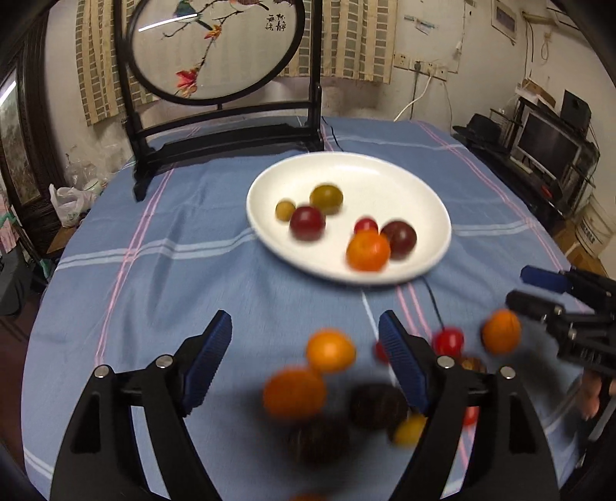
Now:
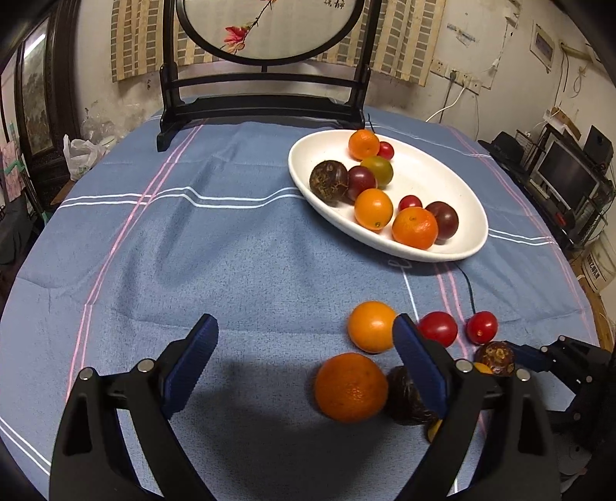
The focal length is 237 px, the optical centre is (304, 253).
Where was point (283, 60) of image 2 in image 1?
[236, 94]
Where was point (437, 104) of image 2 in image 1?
[406, 98]
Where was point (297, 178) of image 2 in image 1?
[254, 221]
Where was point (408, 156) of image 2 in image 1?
[370, 169]
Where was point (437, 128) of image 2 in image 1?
[406, 126]
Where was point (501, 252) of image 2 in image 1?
[472, 250]
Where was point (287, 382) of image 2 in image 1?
[260, 403]
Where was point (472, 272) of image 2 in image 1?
[439, 279]
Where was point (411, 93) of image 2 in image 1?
[378, 92]
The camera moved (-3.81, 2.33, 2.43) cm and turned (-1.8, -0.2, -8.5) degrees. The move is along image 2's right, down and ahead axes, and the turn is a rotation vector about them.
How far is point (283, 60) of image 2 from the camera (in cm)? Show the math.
Same point in image 1: (236, 94)
Lens distortion: too large to triangulate
Depth by eye ~ 29.0 cm
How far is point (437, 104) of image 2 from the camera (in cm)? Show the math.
Same point in image 1: (406, 98)
Lens distortion: too large to triangulate
Depth by eye ~ 87.9 cm
